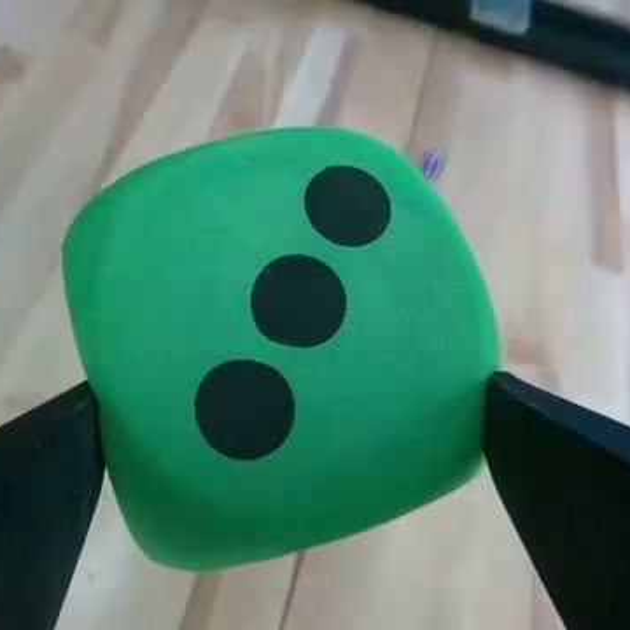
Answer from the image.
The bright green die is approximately 74 mm in width.
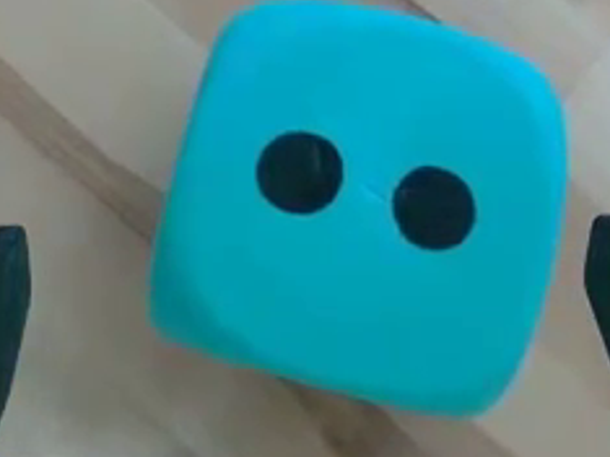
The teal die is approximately 80 mm in width.
